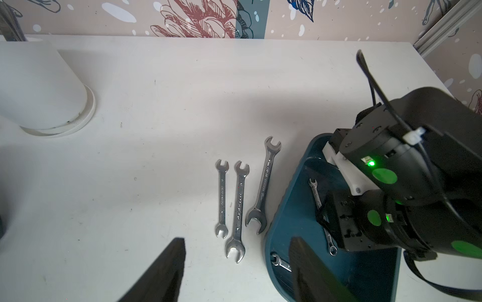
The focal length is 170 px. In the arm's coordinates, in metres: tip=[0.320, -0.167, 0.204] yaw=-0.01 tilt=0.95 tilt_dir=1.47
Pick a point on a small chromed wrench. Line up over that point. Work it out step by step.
Small chromed wrench: pixel (235, 243)
Spot straight below the gripper: (222, 242)
Error right in the picture ≈ 0.019 m
Error up in the picture ≈ -0.002 m
Picture right, in the arm's axes = (cos(yaw), sin(yaw)) = (cos(-0.01), sin(-0.01)) = (1.000, -0.010)
Picture up, in the arm's axes = (-sin(yaw), cos(yaw)) = (0.010, 1.000)
Move = error right * picture right + error up * picture up = 0.019 * (1.000, -0.010) + (-0.002) * (0.010, 1.000) = (0.019, -0.002) m
New position = tip + move = (0.320, -0.167) + (0.019, -0.002) = (0.339, -0.169) m
Length of the move = sqrt(0.019^2 + (-0.002)^2) = 0.019 m
Already lined up (within 0.02 m)? 0.019 < 0.02, so yes
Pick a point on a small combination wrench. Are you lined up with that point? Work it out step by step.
Small combination wrench: pixel (332, 249)
Spot straight below the gripper: (222, 242)
Error right in the picture ≈ 0.180 m
Error up in the picture ≈ -0.009 m
Picture right, in the arm's axes = (cos(yaw), sin(yaw)) = (cos(-0.01), sin(-0.01)) = (1.000, -0.010)
Picture up, in the arm's axes = (-sin(yaw), cos(yaw)) = (0.010, 1.000)
Move = error right * picture right + error up * picture up = 0.180 * (1.000, -0.010) + (-0.009) * (0.010, 1.000) = (0.180, -0.011) m
New position = tip + move = (0.320, -0.167) + (0.180, -0.011) = (0.500, -0.178) m
Length of the move = sqrt(0.180^2 + (-0.011)^2) = 0.180 m
Lined up (within 0.02 m)? 0.180 >= 0.02, so no
